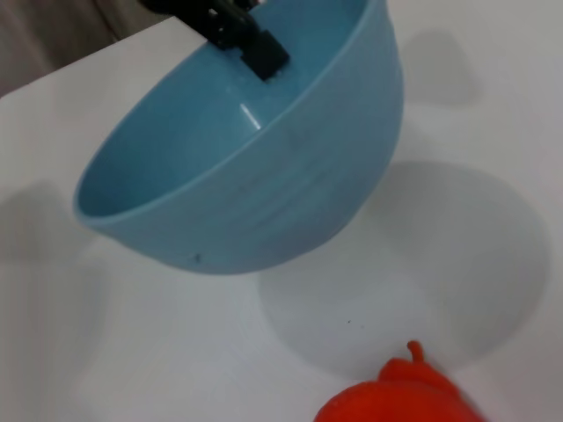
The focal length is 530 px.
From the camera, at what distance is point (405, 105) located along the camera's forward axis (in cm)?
37.0

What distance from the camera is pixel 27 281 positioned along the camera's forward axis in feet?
1.19

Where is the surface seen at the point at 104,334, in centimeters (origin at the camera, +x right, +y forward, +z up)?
(-10.7, 31.3, -7.1)

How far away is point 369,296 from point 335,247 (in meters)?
0.04

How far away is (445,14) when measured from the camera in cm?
43.1

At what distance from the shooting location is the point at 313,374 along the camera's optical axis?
25.7cm

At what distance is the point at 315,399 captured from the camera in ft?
0.82

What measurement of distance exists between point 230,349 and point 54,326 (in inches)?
4.80

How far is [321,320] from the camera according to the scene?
0.907ft

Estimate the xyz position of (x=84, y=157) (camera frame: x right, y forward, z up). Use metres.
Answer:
(-0.167, 0.442, 0.045)

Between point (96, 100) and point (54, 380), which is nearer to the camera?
point (54, 380)

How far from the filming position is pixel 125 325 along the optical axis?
312mm

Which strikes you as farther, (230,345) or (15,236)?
(15,236)

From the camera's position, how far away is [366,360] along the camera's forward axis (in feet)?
0.83

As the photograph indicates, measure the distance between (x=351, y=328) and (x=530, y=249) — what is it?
0.10 m

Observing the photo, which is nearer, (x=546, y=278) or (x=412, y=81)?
(x=546, y=278)

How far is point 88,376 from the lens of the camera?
296 millimetres

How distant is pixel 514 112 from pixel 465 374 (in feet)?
0.59

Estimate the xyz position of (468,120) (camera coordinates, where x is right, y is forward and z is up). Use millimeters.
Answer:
(116, 344, 59)

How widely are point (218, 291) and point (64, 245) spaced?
0.14 meters

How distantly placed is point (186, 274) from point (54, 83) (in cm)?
32.7
